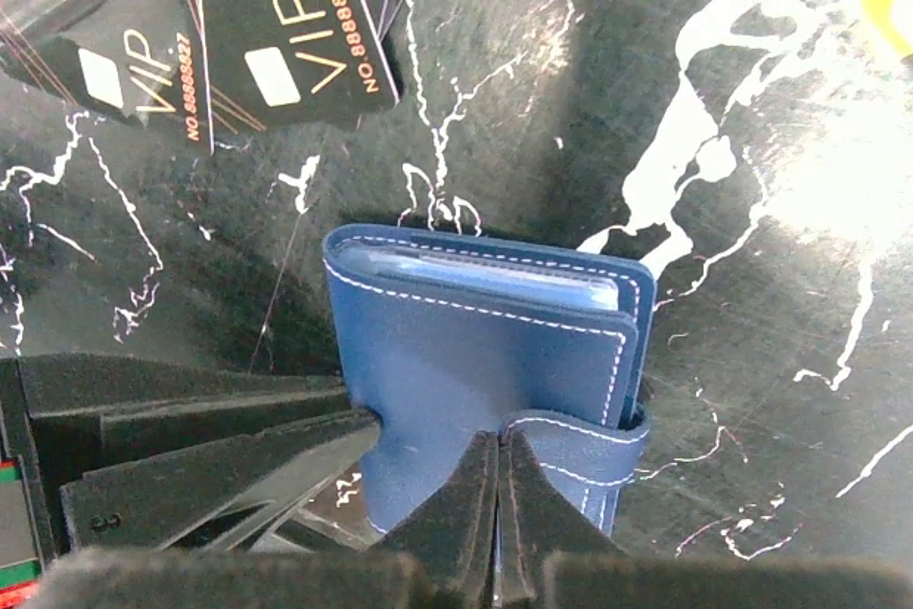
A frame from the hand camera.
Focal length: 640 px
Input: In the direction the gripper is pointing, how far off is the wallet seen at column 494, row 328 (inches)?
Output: 0.7
